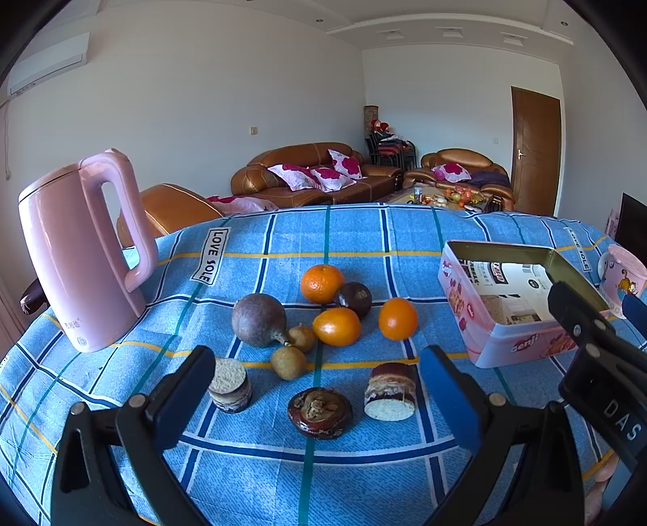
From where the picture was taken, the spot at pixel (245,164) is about 238.4cm away.
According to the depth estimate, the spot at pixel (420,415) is 14.1cm from the camera.
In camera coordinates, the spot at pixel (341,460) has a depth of 12.3cm.
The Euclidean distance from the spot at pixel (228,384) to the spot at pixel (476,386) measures 14.7cm.
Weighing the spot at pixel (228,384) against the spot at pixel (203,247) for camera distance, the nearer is the spot at pixel (228,384).
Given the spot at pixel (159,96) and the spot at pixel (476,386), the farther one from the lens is the spot at pixel (159,96).
